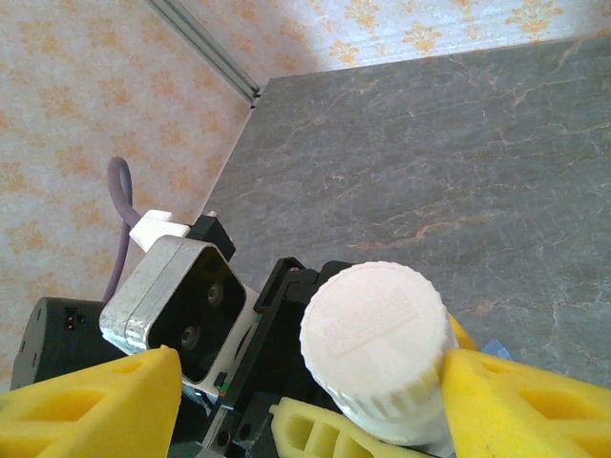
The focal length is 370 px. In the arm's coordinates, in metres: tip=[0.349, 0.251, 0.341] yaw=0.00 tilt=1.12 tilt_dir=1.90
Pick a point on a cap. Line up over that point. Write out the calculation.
Cap: at (377, 334)
Going straight down, the gripper lands at: (314, 367)
Offset right in the image ≈ 0.016 m
Offset up in the image ≈ 0.006 m
Image right, in the arm's axes = (cos(yaw), sin(yaw)) = (cos(0.00), sin(0.00)) = (1.000, 0.000)
Image up, in the arm's axes = (-sin(yaw), cos(yaw)) = (0.000, 1.000)
Move = offset right * image right + offset up * image up = 0.016 * (1.000, 0.000) + 0.006 * (0.000, 1.000) = (0.016, 0.006) m
New position = tip + move = (0.349, 0.251) + (0.016, 0.006) = (0.365, 0.257) m
Length of the move = sqrt(0.016^2 + 0.006^2) = 0.017 m
Lined up before the move (within 0.02 m)? 0.017 < 0.02, so yes
